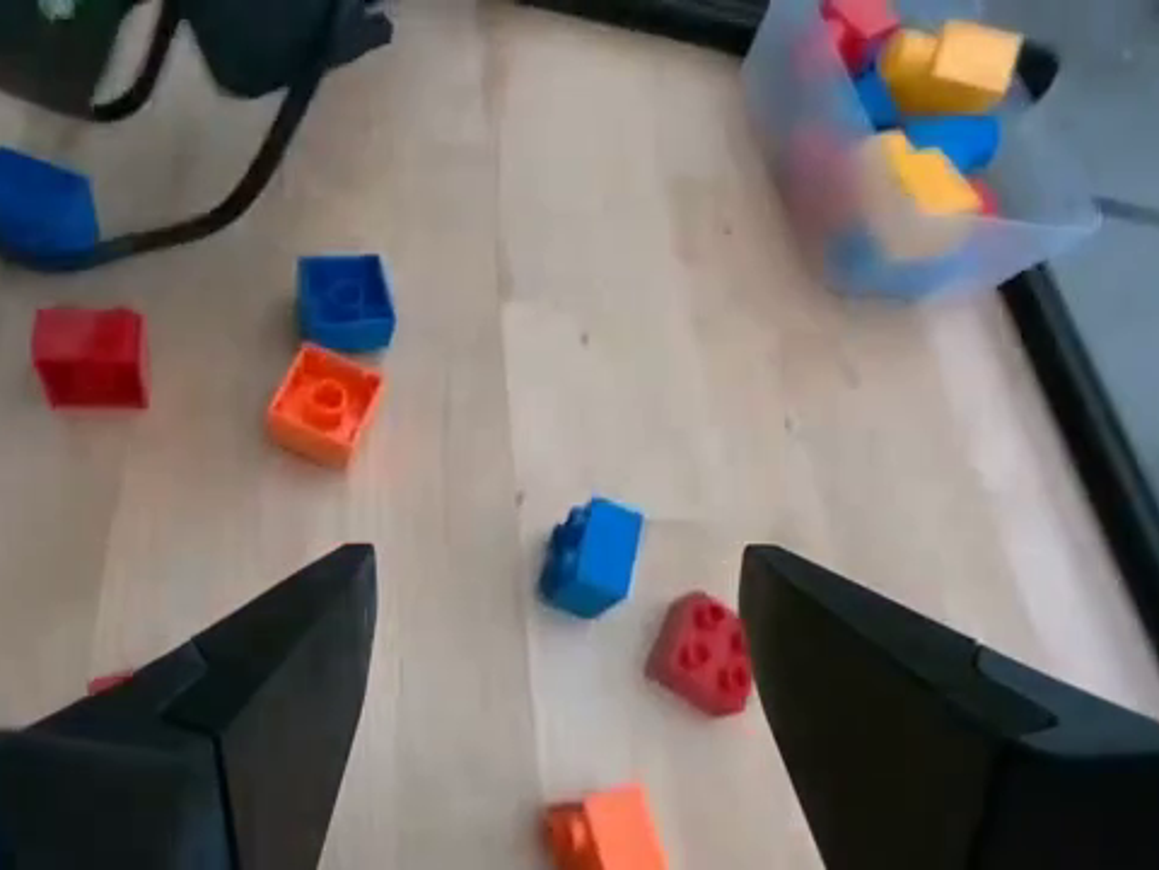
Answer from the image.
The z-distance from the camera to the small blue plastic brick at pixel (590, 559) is 26 cm.
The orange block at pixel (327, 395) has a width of 3 cm.
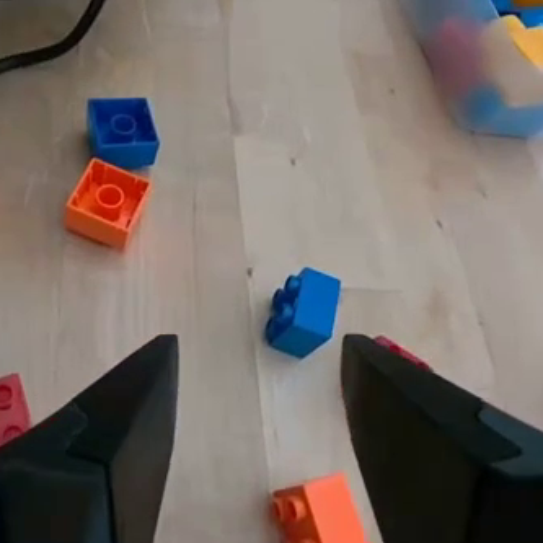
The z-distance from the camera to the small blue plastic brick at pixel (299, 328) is 24 cm.
